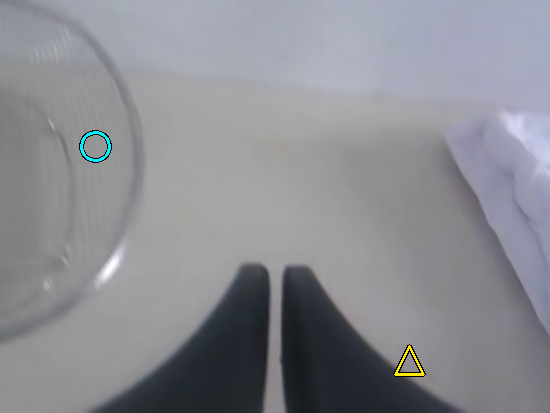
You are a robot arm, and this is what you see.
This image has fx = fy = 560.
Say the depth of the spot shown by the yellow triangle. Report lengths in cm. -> 41.7
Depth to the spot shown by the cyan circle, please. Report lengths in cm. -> 47.7
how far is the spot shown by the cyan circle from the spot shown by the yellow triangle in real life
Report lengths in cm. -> 30.6
